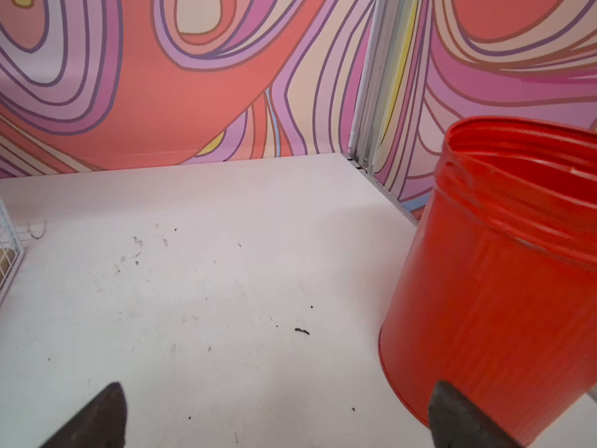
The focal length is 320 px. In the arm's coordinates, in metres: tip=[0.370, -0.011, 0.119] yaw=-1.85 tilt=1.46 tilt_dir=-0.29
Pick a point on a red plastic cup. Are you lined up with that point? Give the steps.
Red plastic cup: at (576, 231)
Where the gripper would land if lowered straight down: below the image
Error right in the image ≈ 0.109 m
Error up in the image ≈ 0.040 m
Image right, in the arm's axes = (cos(yaw), sin(yaw)) = (cos(-1.85), sin(-1.85)) = (-0.276, -0.961)
Image up, in the arm's axes = (-sin(yaw), cos(yaw)) = (0.961, -0.276)
Move = error right × image right + error up × image up = 0.109 × (-0.276, -0.961) + 0.040 × (0.961, -0.276) = (0.008, -0.116) m
Target = tip + move = (0.370, -0.011) + (0.008, -0.116) = (0.378, -0.127) m
Distance to move = √(0.008² + (-0.116)²) = 0.116 m
Lined up (within 0.02 m)? 0.116 ≥ 0.02, so no
